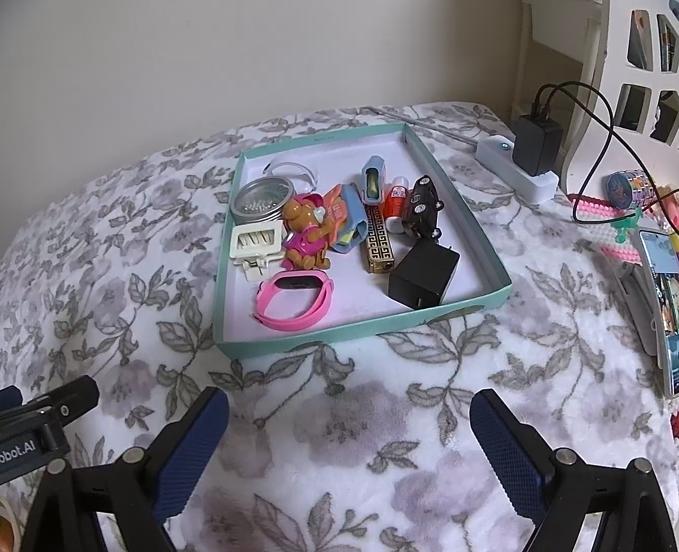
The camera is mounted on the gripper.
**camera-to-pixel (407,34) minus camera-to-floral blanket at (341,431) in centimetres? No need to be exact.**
23

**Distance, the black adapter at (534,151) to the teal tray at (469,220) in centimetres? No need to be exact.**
13

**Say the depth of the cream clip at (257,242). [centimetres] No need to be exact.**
28

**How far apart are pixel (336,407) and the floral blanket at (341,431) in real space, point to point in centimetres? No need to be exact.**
2

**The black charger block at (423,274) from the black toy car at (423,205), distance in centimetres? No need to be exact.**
6

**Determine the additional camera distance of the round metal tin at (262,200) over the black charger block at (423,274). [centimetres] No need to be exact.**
9

